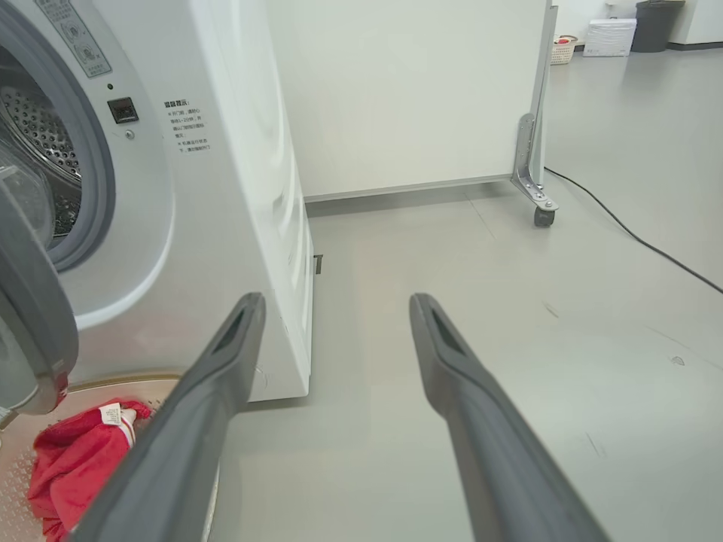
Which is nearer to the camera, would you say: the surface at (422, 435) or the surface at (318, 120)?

The closer one is the surface at (422, 435).

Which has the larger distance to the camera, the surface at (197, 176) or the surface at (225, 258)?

The surface at (225, 258) is further away.

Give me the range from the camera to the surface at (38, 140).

It's 57.6 centimeters away.

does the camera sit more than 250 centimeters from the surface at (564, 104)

No.

